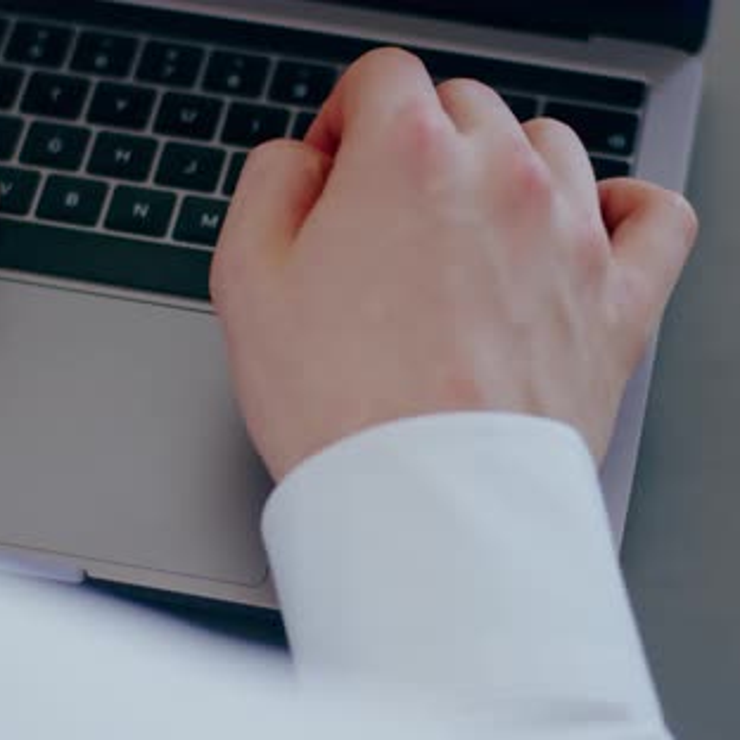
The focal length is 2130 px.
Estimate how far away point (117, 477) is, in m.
0.55
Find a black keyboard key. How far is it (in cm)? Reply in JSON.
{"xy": [93, 257], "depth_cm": 58.1}
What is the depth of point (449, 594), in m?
0.48
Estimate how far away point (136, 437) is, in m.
0.55
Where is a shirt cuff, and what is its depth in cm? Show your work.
Position in the image: (458, 565)
Endpoints: (273, 494), (639, 641)
Size in pixels = sqrt((639 - 273)**2 + (641 - 494)**2) = 394 px
Physical size ~ 8.9 cm
Distance from the camera = focal length * physical size / size in pixels = 2130 * 8.9 / 394 = 48.1 cm
